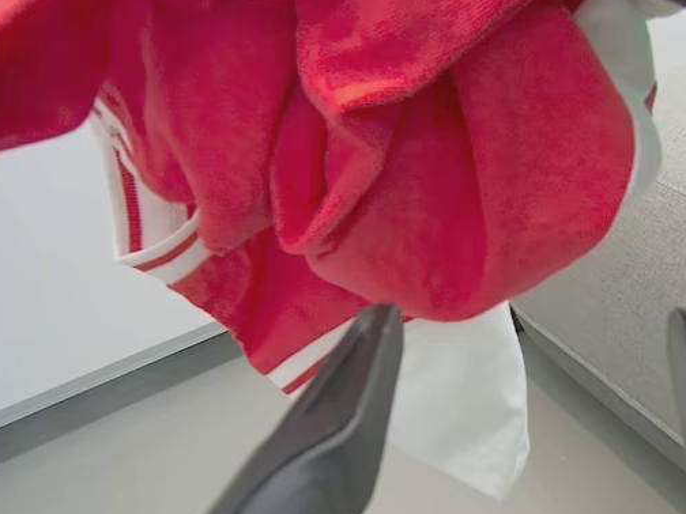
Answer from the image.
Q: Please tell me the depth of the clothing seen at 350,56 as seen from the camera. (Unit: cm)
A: Approximately 10.6 centimetres
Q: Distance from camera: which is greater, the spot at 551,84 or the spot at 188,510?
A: The spot at 188,510
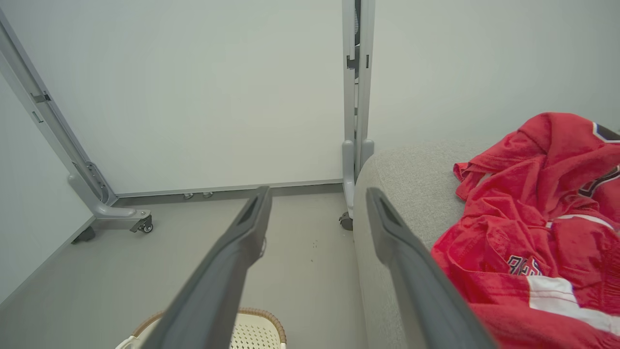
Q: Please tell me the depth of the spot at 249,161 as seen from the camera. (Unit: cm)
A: Approximately 87.8 centimetres
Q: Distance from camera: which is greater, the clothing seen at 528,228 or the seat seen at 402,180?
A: The seat
